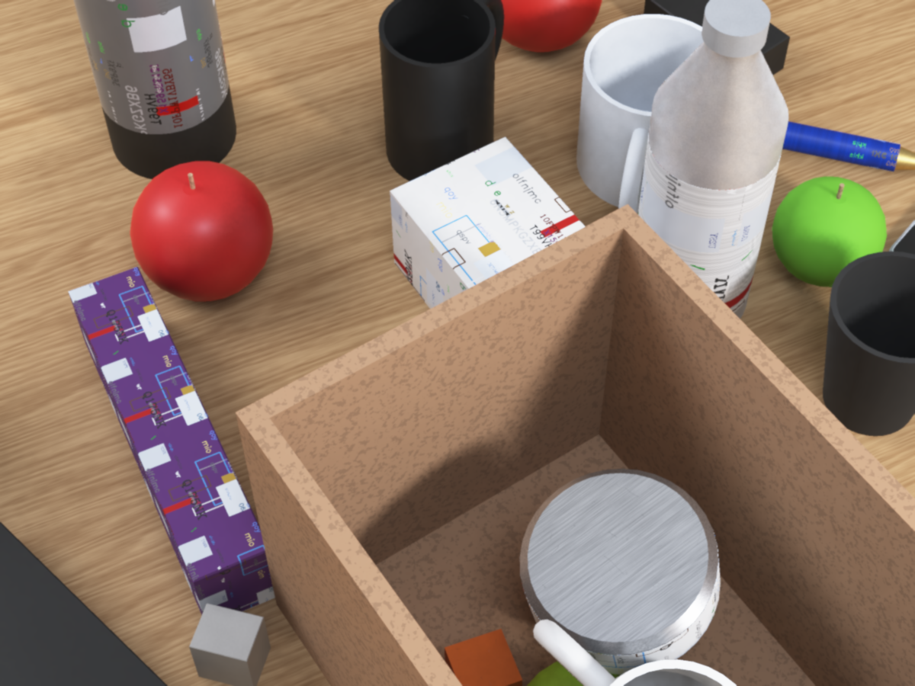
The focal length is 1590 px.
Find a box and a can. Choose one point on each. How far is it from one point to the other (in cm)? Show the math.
Box: at (174, 443), depth: about 78.2 cm
Can: at (622, 567), depth: about 67.5 cm
Difference in the image plane: about 21.4 cm
Depth difference = 78.2 - 67.5 = 10.7 cm
Total distance = sqrt(difference in the image plane^2 + depth difference^2) = sqrt(21.4^2 + 10.7^2) = 23.9 cm
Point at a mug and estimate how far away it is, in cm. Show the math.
Location: (438, 94)
Opposite edges: (382, 90), (494, 90)
Apparent size = 494 - 382 = 112 px
Real size: about 6.4 cm
Distance from the camera = focal length * real size / apparent size = 1590 * 6.4 / 112 = 90.9 cm
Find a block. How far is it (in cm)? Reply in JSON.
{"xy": [230, 646], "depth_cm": 73.3}
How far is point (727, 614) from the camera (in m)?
0.775
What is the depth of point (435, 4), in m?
0.910
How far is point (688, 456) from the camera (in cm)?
75.5
